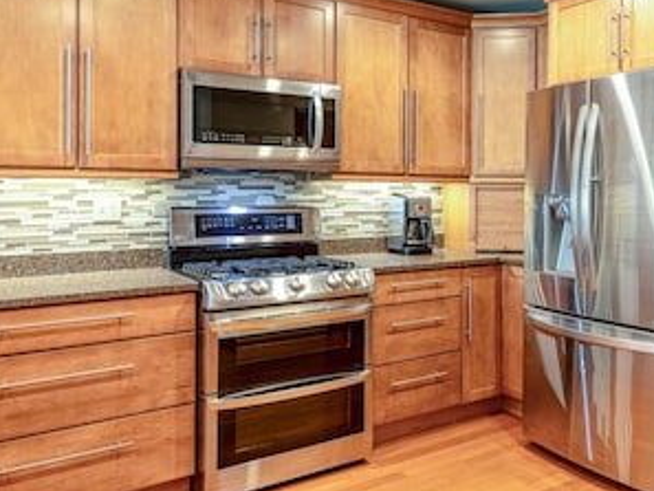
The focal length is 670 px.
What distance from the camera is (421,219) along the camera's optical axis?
3.74m

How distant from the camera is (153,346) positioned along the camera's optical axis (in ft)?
9.09

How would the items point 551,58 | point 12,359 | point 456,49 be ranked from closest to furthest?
point 12,359
point 551,58
point 456,49

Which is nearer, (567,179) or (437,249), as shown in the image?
(567,179)

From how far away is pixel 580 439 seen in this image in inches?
111

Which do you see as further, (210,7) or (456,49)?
(456,49)

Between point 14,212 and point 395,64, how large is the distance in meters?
1.87

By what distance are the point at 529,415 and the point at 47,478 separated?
196cm

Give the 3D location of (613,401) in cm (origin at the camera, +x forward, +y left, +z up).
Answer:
(265, -119, -66)

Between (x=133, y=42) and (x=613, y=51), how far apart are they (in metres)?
2.06

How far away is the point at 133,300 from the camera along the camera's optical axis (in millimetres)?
2727

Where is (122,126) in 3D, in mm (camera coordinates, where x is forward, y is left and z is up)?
(2965, 809, 503)

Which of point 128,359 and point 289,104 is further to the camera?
point 289,104

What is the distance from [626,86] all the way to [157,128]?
6.48 feet

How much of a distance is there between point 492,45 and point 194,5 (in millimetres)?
1652

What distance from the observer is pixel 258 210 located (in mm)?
3441

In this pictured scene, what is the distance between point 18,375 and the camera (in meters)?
2.58

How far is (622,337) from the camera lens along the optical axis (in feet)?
8.42

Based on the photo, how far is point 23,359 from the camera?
258 cm

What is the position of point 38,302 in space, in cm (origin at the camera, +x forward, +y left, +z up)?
(257, 94, -18)

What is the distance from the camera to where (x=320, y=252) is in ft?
12.1

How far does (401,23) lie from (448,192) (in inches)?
42.0

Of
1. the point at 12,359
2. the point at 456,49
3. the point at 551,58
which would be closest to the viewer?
the point at 12,359
